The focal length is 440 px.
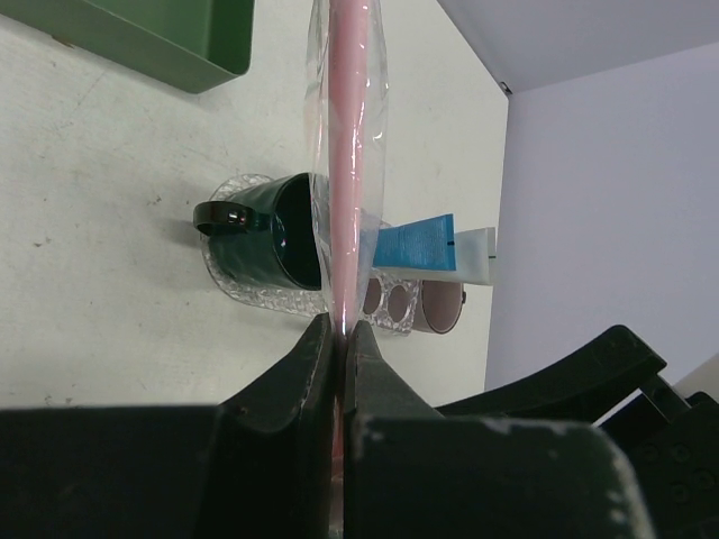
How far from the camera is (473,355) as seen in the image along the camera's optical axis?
744 millimetres

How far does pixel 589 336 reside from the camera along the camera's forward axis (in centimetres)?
72.6

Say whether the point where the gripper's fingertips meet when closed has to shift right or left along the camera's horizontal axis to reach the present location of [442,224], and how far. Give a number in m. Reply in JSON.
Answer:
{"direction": "right", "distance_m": 0.073}

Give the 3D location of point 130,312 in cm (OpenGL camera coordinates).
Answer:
(-16.2, -2.7, -31.4)

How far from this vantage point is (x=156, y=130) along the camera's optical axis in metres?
0.33

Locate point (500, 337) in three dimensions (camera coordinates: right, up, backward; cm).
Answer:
(26.5, -11.6, -81.5)

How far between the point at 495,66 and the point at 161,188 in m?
0.72

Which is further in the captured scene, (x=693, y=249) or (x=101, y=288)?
(x=693, y=249)

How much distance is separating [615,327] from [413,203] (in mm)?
441

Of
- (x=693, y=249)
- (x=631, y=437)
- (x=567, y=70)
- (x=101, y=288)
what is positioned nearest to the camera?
(x=631, y=437)

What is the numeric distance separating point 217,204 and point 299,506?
252 mm

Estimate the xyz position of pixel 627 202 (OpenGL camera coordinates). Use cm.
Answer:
(45.1, 12.0, -73.0)

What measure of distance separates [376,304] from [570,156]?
602 mm

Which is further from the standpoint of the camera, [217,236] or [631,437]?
[217,236]

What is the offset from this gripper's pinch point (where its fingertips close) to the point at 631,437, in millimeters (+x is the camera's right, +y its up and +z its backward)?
(111, -46, -19)

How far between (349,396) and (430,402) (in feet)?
1.93

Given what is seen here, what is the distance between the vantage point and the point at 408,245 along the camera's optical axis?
1.218 feet

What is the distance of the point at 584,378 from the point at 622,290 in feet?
2.11

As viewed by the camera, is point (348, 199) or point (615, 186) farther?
point (615, 186)

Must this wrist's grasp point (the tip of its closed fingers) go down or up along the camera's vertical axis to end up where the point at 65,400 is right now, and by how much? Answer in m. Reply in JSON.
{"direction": "down", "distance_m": 0.064}

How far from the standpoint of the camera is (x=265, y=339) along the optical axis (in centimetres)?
40.8

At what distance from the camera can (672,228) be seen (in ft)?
2.24

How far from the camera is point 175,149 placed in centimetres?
33.9

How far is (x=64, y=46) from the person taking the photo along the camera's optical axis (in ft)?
0.92

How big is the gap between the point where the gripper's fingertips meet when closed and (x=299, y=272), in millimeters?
231

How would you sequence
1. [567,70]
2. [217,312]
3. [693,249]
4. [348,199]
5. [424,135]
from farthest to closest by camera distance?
[567,70]
[693,249]
[424,135]
[217,312]
[348,199]

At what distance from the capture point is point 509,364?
2.614 ft
